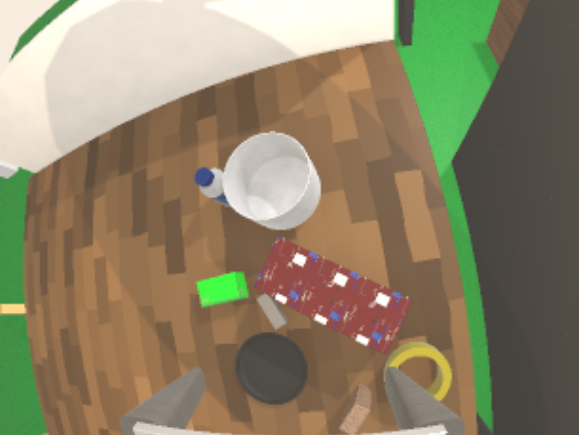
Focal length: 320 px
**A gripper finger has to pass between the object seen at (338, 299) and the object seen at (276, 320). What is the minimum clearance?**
approx. 1.5 cm

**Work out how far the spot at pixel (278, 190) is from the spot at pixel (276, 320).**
approx. 22.3 cm

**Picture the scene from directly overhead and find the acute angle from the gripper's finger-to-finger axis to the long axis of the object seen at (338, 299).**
approx. 28°

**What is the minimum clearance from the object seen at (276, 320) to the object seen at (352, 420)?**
approx. 15.6 cm

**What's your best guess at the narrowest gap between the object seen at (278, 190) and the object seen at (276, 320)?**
approx. 10.7 cm

